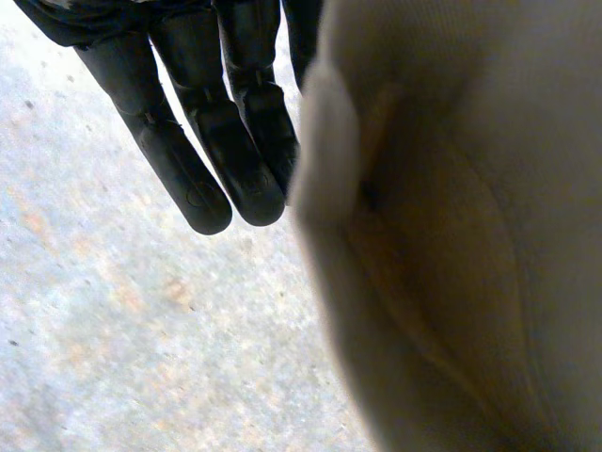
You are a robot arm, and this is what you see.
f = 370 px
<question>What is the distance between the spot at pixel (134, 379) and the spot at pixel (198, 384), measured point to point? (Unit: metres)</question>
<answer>0.082</answer>
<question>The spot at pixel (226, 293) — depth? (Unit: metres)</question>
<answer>0.503</answer>
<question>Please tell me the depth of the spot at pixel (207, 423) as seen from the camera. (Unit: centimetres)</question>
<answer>47.2</answer>
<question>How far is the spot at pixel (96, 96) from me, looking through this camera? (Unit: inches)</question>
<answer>20.7</answer>
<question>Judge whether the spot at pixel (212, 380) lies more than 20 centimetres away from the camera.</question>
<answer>Yes.</answer>
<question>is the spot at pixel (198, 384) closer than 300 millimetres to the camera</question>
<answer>No.</answer>
